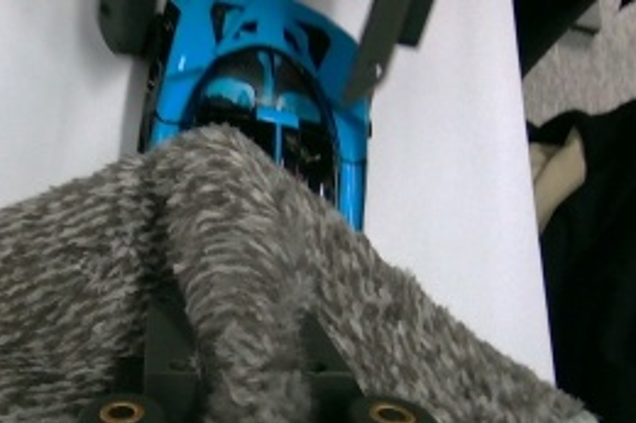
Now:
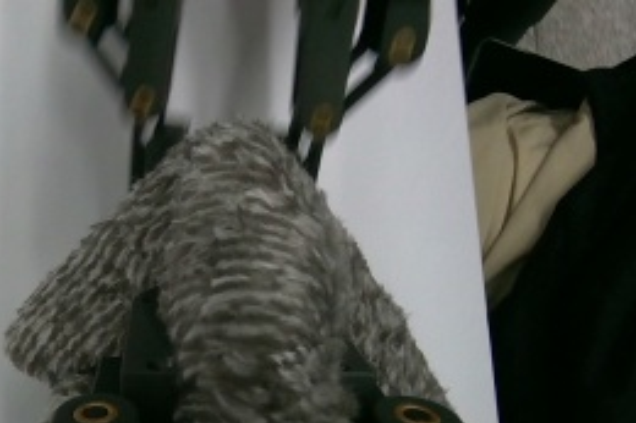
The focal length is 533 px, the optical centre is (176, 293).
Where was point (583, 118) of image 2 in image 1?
[573, 141]
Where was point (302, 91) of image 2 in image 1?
moved
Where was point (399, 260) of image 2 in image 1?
[455, 169]
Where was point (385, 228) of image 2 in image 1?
[442, 136]
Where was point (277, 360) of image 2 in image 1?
moved
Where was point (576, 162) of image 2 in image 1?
[569, 177]
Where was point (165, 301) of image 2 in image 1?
moved
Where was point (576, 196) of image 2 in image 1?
[574, 201]
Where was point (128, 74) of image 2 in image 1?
moved
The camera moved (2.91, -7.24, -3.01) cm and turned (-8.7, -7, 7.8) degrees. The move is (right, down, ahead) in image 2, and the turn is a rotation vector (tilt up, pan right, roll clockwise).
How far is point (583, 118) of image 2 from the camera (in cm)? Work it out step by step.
Same point in image 1: (573, 141)
Lens distortion: small
Without the rotation = (573, 141) rotated by (8.7, 7, -7.8) degrees = (683, -43)
Shift in y = -43 - 118 = -161 px
Pixels from centre = -43 - 293 = -336 px
Depth = (focal length * move down - pixels from centre * move ahead) / shift = (533 * (-7.24) - (-336) * (-3.01)) / (-161) = (-3858.92 - 1011.36) / (-161) = -4870.28 / (-161) = 30.3 cm
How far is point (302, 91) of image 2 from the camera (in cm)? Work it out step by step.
Same point in image 1: it moved, so can't triangulate
Estimated depth ≈ 12.9 cm
